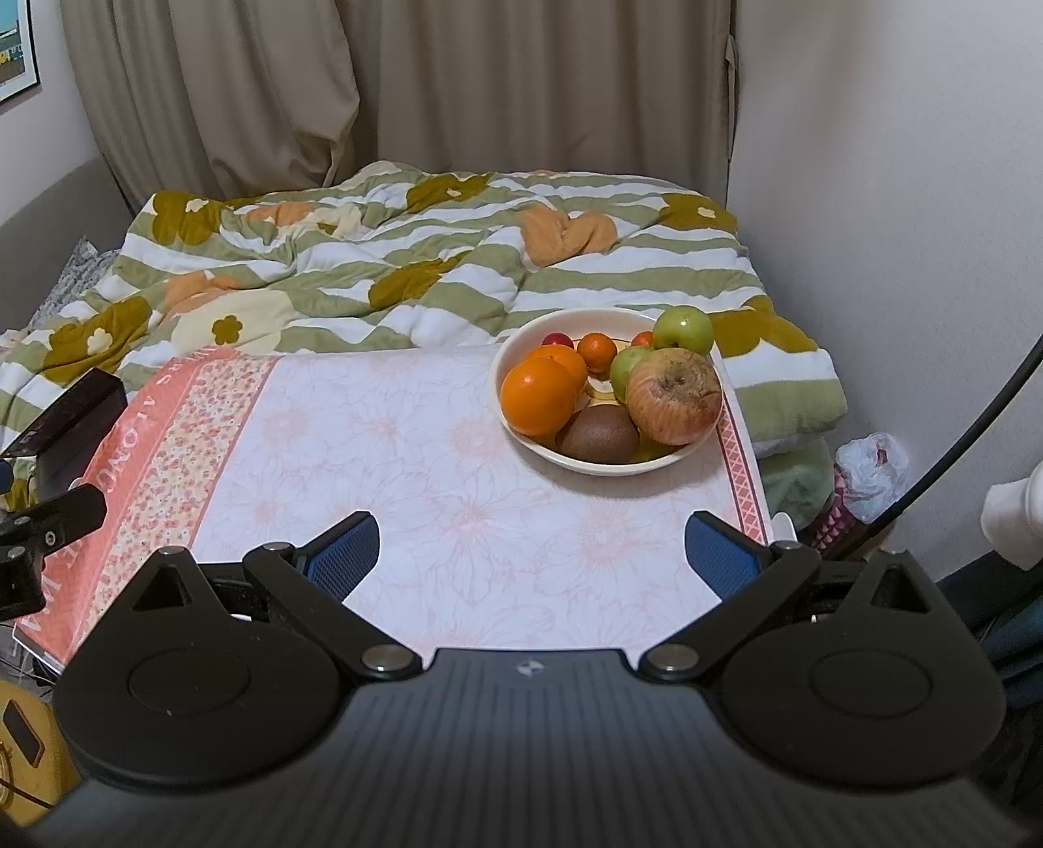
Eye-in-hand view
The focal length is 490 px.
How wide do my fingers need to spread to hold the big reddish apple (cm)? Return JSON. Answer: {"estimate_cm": 7.0}
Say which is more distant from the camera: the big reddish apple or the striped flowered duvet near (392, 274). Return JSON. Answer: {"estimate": "striped flowered duvet"}
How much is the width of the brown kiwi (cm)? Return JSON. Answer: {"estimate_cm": 5.9}
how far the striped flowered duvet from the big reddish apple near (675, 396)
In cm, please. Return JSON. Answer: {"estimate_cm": 72.3}
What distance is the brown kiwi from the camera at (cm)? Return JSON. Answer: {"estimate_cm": 35.6}
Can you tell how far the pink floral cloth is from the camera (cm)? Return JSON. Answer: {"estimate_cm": 39.0}
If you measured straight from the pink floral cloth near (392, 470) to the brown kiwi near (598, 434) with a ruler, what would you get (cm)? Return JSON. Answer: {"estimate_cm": 17.1}
